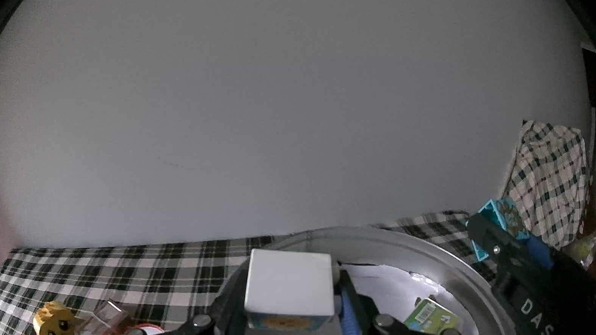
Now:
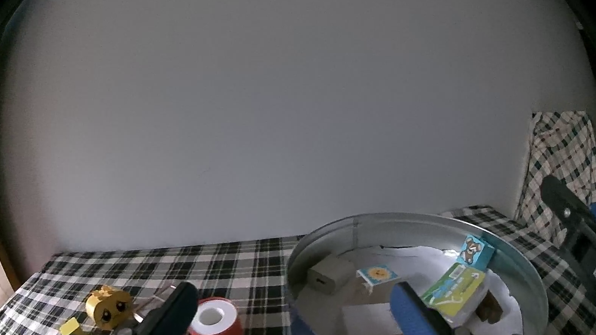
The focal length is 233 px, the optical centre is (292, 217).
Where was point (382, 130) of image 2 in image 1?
[353, 124]
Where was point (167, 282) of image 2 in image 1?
[108, 292]
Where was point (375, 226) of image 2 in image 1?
[332, 242]
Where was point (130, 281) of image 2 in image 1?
[75, 289]
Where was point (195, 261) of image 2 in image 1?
[137, 267]
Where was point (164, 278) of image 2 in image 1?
[106, 287]
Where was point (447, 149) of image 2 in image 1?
[428, 149]
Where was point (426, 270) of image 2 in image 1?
[388, 296]
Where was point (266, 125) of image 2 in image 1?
[213, 113]
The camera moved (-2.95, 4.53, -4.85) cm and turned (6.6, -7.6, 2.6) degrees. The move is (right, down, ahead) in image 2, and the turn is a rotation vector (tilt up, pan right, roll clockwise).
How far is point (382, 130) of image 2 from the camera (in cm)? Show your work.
Match in image 1: (353, 124)
Lens distortion: too large to triangulate
Depth by eye ≈ 36.2 cm
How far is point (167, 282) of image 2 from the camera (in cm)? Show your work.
Match in image 1: (108, 292)
Lens distortion: too large to triangulate
Depth by eye ≈ 29.5 cm
